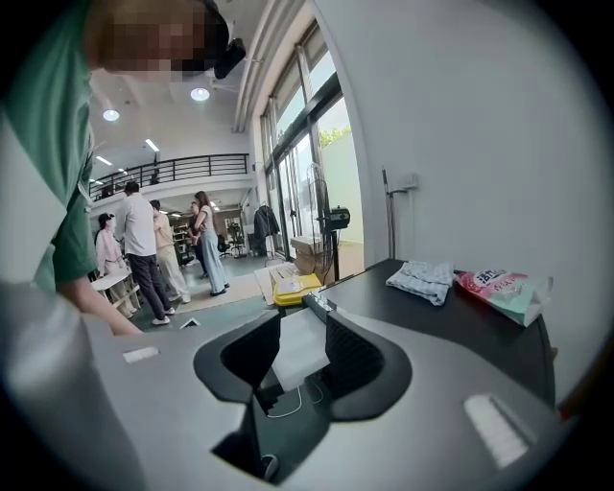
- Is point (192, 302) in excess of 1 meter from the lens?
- Yes
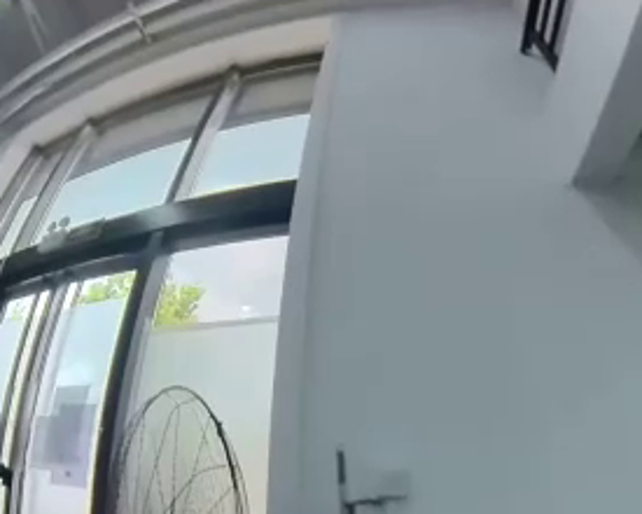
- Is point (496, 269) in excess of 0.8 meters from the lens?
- Yes
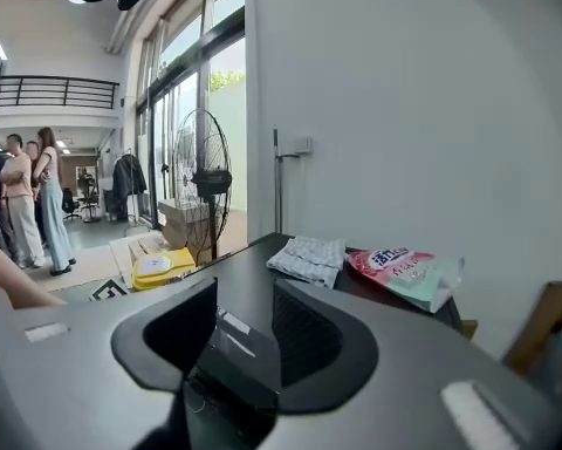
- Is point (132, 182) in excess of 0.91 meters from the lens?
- Yes
